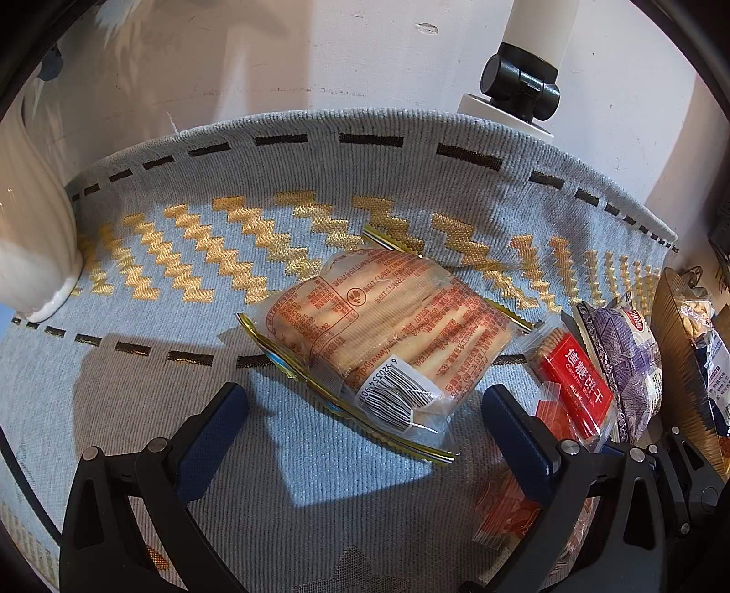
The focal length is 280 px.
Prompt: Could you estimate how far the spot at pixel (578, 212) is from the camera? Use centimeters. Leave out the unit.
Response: 11.1

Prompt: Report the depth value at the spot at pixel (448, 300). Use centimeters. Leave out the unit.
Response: 9.5

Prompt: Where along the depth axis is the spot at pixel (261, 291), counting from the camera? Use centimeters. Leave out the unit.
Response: 13.5

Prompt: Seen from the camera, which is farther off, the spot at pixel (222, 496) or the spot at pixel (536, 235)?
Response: spot at pixel (536, 235)

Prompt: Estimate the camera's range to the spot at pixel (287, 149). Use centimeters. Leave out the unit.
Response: 10.5

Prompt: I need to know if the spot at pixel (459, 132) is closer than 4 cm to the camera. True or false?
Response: false

